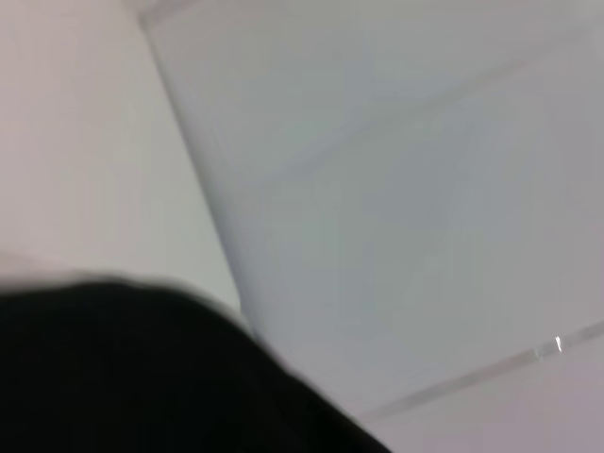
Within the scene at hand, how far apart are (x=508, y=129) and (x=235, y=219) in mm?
365

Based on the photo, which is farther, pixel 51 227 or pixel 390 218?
pixel 390 218

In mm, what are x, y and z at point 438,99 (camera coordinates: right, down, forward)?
(178, -162, 720)

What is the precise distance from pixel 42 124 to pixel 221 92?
1.085 feet

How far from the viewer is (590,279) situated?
0.637 metres

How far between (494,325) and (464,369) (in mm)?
61

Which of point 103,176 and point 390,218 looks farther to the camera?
point 390,218

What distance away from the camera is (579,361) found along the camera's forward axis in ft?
2.063

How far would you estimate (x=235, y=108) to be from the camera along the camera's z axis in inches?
31.98

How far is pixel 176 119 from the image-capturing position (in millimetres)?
850

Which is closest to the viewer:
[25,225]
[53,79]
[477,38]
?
[25,225]

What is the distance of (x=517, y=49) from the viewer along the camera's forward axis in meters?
0.699

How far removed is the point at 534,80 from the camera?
0.687 m

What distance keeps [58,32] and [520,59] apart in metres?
0.538

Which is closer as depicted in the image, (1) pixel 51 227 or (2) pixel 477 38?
(1) pixel 51 227

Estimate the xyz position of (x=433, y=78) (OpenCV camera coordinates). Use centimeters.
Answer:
(17.3, -18.9, 72.6)

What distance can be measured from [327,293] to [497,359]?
0.212 m

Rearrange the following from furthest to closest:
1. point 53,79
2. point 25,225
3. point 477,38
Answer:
1. point 477,38
2. point 53,79
3. point 25,225

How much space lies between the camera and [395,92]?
2.426ft

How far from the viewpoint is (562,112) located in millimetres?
672

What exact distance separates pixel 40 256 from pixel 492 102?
531 millimetres

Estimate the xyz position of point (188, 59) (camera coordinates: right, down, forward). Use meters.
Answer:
(-0.158, -0.249, 0.848)

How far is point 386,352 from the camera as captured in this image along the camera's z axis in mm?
695
